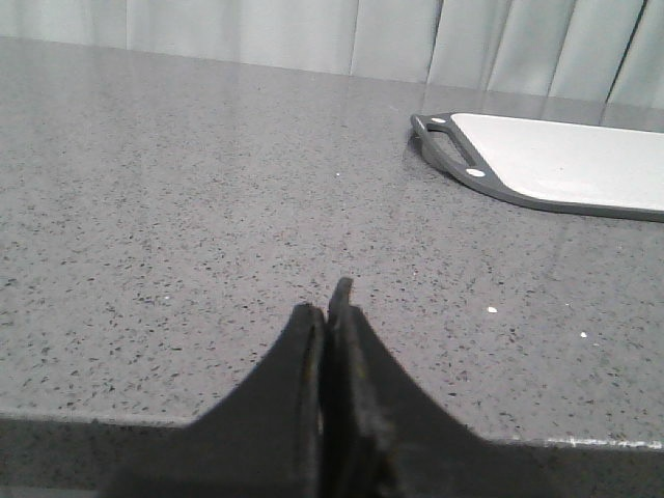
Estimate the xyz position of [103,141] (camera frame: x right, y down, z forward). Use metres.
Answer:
(-0.182, -0.067, 0.406)

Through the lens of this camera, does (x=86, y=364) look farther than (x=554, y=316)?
No

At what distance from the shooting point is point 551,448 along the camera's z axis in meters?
0.187

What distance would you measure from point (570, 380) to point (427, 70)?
2.007 feet

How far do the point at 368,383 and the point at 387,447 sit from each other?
19mm

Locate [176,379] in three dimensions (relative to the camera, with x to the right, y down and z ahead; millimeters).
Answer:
(-60, 58, 195)

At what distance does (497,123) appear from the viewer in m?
0.565

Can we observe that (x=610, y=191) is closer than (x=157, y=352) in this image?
No

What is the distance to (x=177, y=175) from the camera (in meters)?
0.362

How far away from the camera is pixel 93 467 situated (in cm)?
18.0

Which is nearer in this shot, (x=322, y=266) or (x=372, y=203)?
(x=322, y=266)

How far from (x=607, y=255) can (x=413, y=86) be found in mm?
469

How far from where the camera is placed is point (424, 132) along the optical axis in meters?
0.452

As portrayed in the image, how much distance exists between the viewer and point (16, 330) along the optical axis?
209 millimetres

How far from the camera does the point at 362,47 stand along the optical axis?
735 mm

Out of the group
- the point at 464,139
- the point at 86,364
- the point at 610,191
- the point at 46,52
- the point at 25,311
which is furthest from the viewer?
the point at 46,52

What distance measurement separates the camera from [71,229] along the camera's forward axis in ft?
0.925

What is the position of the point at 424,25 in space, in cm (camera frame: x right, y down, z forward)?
(13.0, -28.3, 72.3)

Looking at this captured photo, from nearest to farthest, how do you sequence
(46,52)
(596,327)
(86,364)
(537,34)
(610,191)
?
(86,364) → (596,327) → (610,191) → (46,52) → (537,34)

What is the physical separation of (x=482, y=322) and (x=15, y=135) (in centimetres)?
37.0

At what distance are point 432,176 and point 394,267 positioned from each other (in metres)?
0.153

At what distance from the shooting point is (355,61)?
744 millimetres
